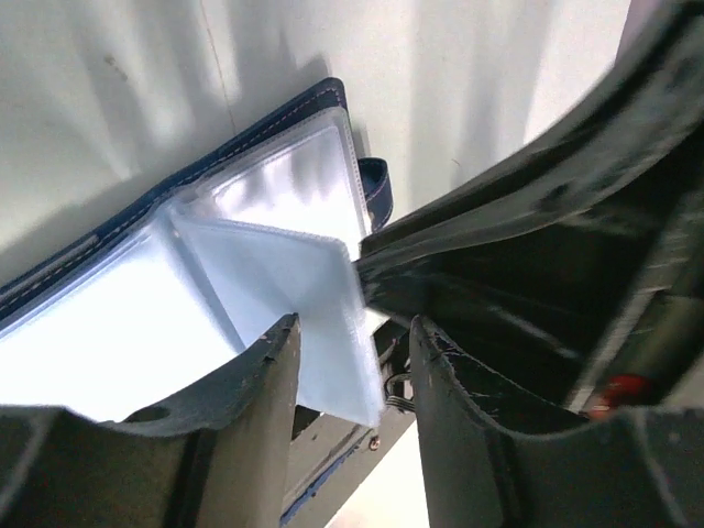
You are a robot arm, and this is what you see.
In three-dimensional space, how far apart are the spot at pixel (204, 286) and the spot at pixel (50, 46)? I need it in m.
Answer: ~0.078 metres
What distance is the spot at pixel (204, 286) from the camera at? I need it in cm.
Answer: ~15.8 centimetres
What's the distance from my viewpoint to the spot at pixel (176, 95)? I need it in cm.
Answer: ~13.6 centimetres
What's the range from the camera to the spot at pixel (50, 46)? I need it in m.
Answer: ~0.109 metres
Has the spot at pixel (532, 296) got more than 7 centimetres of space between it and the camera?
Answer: yes
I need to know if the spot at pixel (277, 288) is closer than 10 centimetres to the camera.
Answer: no
